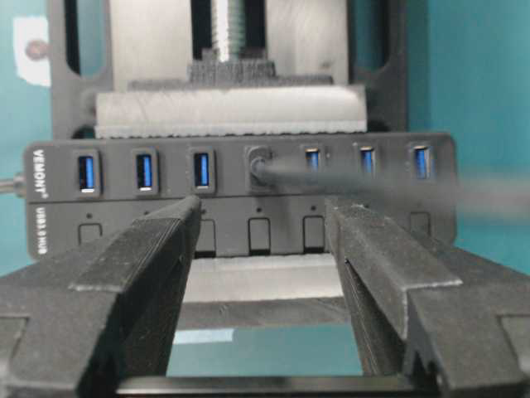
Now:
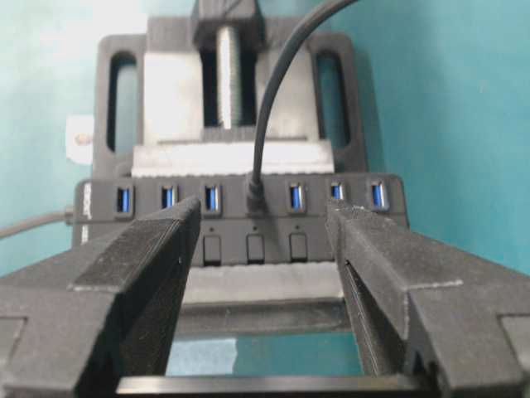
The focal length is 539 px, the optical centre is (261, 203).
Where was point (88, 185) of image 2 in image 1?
[39, 152]
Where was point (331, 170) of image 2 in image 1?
[363, 127]
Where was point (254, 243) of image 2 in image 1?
[258, 229]
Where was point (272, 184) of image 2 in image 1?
[283, 151]
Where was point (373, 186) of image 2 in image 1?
[417, 151]
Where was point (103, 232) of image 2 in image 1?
[63, 216]
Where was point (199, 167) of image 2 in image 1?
[186, 124]
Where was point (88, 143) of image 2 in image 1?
[43, 57]
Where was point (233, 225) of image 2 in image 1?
[231, 206]
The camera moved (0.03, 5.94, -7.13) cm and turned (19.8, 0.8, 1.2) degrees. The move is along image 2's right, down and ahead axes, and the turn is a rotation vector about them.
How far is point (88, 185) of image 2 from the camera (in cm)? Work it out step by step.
Match in image 1: (39, 152)
Lens distortion: small
Corrected for the turn = (39, 152) rotated by (-19.8, -0.8, -1.2) degrees = (24, 347)
Shift in y = 347 - 185 = 162 px
Pixels from centre = 347 - 203 = 144 px
Depth = (focal length * move down - pixels from centre * move ahead) / shift = (539 * 5.94 - 144 * (-7.13)) / 162 = (3201.66 - (-1026.72)) / 162 = 4228.38 / 162 = 26.1 cm
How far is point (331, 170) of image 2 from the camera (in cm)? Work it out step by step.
Match in image 1: (363, 127)
Lens distortion: small
Corrected for the turn = (363, 127) rotated by (-19.8, -0.8, -1.2) degrees = (357, 313)
Shift in y = 313 - 170 = 143 px
Pixels from centre = 313 - 203 = 110 px
Depth = (focal length * move down - pixels from centre * move ahead) / shift = (539 * 5.94 - 110 * (-7.13)) / 143 = (3201.66 - (-784.3)) / 143 = 3985.96 / 143 = 27.9 cm
